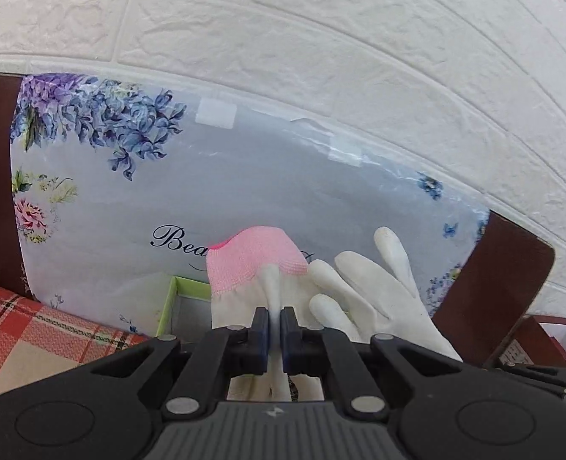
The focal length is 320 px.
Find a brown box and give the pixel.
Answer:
(558, 340)

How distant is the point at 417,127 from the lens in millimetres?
261

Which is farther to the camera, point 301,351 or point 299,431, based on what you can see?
point 301,351

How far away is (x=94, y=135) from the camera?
0.21 meters

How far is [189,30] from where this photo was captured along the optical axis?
0.673 feet

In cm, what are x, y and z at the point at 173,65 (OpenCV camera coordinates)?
(-8.7, -13.3, 21.7)

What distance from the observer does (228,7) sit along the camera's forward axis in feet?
0.66

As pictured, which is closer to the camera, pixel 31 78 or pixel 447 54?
pixel 31 78

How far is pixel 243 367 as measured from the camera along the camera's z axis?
91 mm

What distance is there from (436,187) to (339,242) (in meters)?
0.11

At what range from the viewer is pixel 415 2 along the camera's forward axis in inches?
8.02

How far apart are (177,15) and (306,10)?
4.05 inches

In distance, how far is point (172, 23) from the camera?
0.20 meters

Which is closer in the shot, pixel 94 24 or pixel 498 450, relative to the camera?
pixel 498 450

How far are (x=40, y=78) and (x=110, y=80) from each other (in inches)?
2.89

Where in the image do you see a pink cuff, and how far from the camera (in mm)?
(253, 264), 175 mm

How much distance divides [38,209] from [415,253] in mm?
370

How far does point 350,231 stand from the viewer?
10.87 inches

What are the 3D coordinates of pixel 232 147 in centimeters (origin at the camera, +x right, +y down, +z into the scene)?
(-3.8, -6.3, 23.2)

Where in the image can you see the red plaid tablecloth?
(4,332)
